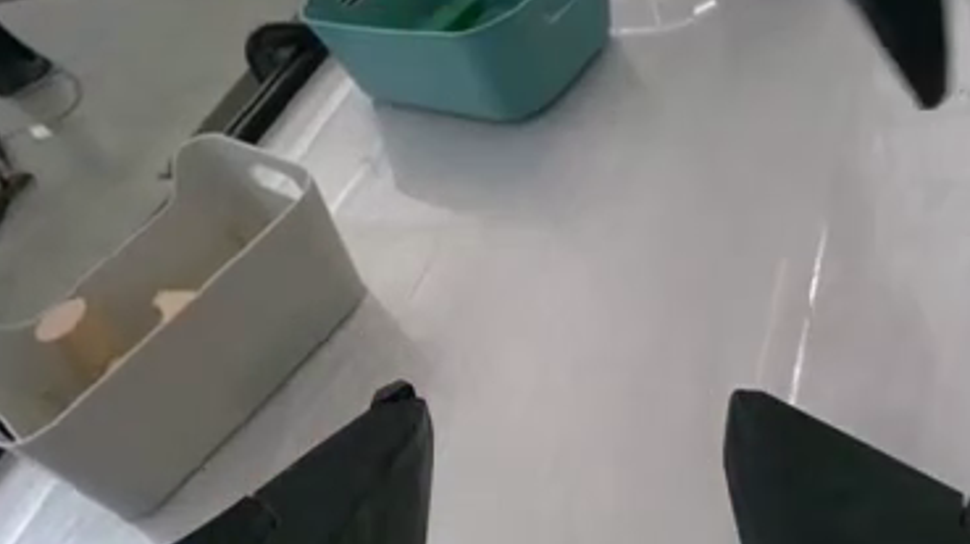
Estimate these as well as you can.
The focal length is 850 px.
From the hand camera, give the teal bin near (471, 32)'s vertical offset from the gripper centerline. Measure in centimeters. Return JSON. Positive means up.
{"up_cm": 2}
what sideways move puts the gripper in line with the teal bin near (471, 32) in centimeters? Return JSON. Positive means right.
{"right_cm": -3}
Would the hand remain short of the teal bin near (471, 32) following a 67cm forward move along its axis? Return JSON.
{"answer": false}
